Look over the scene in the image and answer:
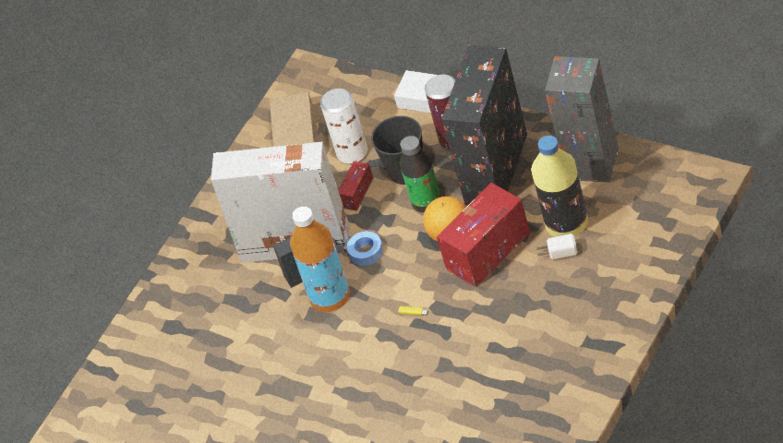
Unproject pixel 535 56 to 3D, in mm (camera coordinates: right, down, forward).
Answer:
(281, -323, 6166)

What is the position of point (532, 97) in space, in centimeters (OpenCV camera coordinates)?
(27.3, -24.1, 609.8)

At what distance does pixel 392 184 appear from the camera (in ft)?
16.801

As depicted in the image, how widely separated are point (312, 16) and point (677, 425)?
51.80 inches

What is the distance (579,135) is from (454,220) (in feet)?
0.785

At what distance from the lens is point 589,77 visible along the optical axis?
16.044 ft

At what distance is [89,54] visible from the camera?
21.045 ft

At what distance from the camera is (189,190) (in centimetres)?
611.7

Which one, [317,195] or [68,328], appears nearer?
[317,195]

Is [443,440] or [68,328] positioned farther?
[68,328]

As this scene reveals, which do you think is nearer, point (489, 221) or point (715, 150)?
point (489, 221)

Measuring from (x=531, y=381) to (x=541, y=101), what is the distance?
1.370m

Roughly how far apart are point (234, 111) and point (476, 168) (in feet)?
4.385

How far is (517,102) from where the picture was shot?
16.615ft

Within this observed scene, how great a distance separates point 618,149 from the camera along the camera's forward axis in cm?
507.2

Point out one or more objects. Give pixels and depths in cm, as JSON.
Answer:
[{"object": "box", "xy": [484, 122], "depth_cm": 490.9}]

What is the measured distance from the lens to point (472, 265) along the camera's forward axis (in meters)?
4.910

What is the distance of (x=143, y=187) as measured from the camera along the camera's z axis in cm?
614.6
